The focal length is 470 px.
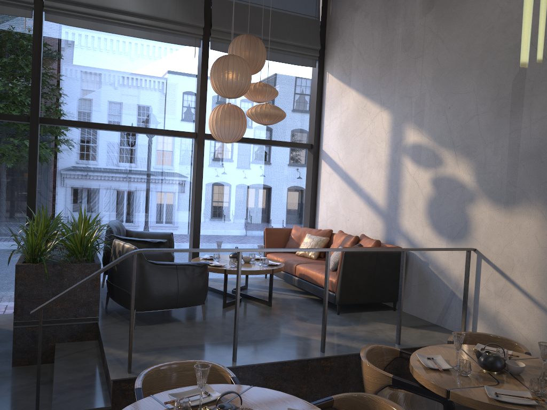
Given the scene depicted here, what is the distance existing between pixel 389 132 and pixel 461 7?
1.56 metres

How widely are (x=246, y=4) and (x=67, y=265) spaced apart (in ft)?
14.6

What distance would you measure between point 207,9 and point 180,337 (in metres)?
4.53

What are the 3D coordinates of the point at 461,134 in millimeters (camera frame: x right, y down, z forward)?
(1864, -701, 4689)

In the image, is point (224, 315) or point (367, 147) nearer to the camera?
point (224, 315)

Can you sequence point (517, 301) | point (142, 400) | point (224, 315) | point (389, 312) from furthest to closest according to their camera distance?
point (389, 312) > point (224, 315) > point (517, 301) > point (142, 400)

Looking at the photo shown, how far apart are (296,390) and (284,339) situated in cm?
54

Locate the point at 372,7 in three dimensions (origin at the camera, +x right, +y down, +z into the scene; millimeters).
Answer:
(1282, -2567, 6162)

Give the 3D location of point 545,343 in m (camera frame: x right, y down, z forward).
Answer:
(1.71, 0.87, 2.99)

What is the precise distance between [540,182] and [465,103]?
1.16 m

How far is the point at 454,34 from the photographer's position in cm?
483

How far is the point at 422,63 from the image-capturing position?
17.2ft

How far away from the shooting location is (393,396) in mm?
3370

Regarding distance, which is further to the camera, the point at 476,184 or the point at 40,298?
the point at 476,184

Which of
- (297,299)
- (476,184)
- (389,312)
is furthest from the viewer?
(297,299)

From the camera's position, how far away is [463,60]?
4705 mm

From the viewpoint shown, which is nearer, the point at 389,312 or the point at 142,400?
the point at 142,400

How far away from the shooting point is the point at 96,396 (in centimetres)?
326

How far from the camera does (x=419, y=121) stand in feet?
17.3

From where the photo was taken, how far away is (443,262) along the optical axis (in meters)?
4.86

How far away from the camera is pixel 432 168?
5.05 m

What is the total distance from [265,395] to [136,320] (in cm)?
235

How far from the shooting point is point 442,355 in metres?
3.32
